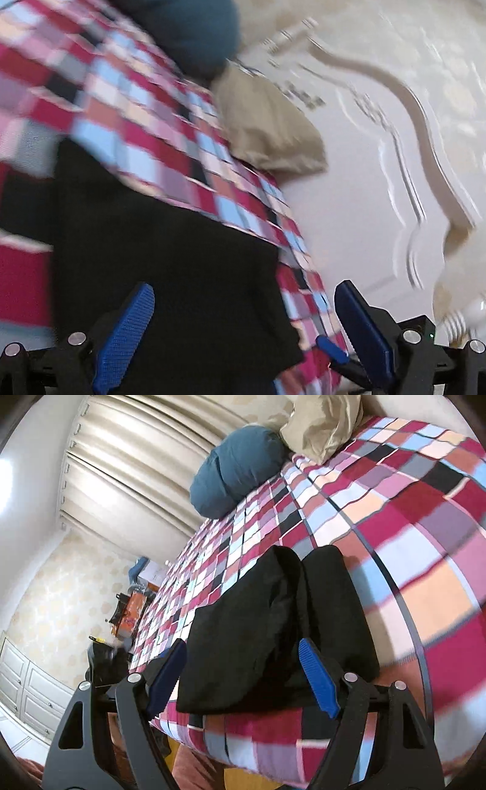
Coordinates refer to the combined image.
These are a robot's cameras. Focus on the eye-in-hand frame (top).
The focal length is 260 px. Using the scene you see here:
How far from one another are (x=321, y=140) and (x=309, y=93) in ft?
1.048

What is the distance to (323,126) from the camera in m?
0.895

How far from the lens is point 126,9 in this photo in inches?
19.79

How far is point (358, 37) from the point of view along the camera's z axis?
1038mm

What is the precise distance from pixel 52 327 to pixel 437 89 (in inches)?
48.21

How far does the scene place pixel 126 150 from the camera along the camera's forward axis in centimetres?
29.4

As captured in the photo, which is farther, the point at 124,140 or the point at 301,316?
the point at 301,316

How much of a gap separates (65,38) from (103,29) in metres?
0.151

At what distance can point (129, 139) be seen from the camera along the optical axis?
311 millimetres

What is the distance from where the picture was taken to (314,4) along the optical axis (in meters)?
1.168

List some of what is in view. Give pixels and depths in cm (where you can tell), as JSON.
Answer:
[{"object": "pants", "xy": [166, 278]}, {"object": "cream carved panel", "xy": [431, 185], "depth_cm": 62.2}]

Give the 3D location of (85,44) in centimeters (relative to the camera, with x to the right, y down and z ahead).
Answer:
(-25.7, -25.8, 31.1)

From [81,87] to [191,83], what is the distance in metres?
0.458

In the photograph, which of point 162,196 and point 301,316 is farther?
point 301,316

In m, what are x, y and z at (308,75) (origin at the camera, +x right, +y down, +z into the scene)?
(0.290, -0.544, 1.027)

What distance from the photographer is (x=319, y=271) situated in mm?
733

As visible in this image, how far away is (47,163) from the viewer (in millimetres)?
177

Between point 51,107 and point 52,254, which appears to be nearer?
point 52,254
